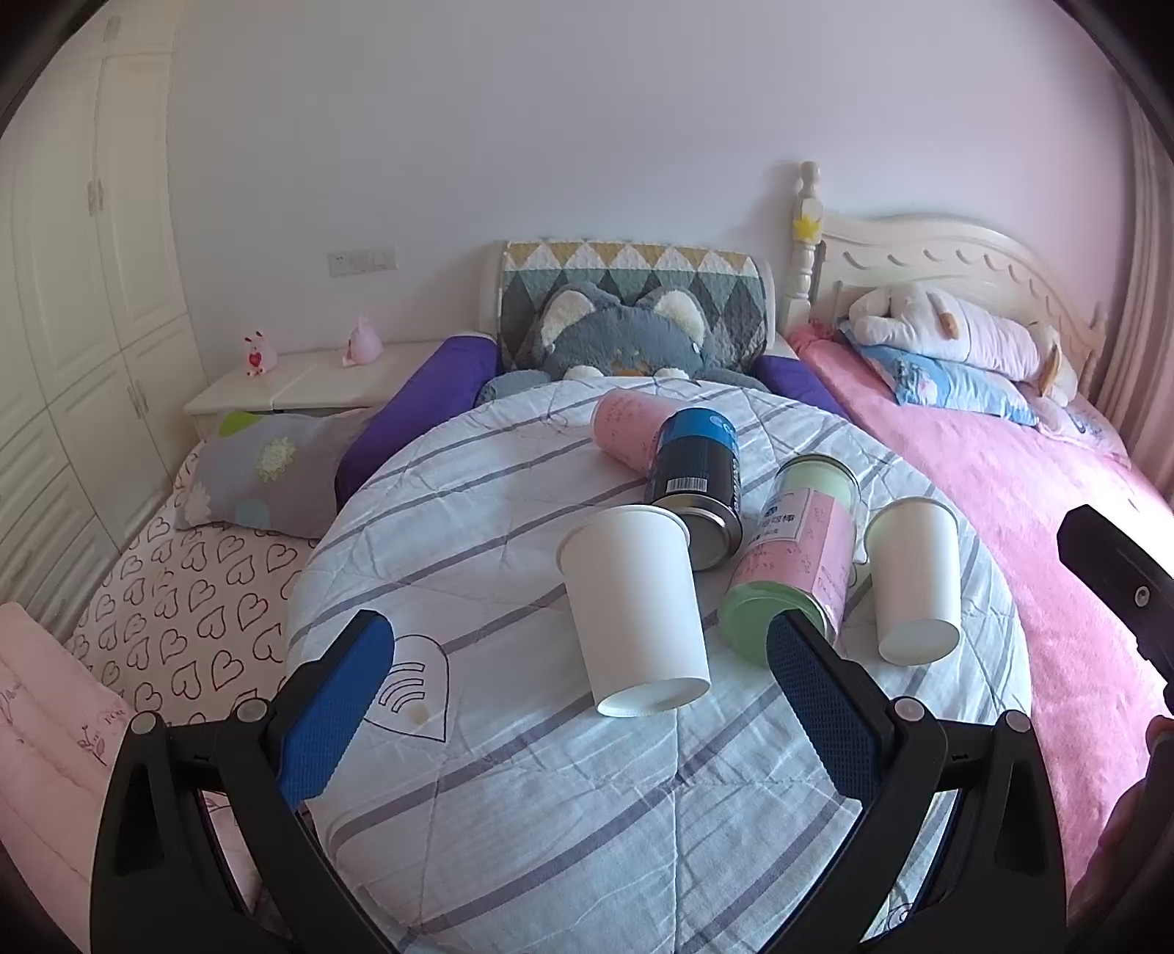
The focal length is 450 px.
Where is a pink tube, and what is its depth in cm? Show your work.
Position in the image: (624, 434)
Opposite edges: (612, 457), (645, 392)
Size in pixels = sqrt((645 - 612)^2 + (457 - 392)^2) = 73 px
True size: about 5.6 cm
Distance from the camera = focal length * true size / size in pixels = 450 * 5.6 / 73 = 34.5 cm
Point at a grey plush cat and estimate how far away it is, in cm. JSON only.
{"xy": [624, 338], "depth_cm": 90.3}
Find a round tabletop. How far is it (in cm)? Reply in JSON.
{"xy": [514, 845], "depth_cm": 14.2}
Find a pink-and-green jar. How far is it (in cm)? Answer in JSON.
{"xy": [797, 558], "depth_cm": 19.8}
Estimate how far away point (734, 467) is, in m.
0.281
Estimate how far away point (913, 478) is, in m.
0.353
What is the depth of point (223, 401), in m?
1.082
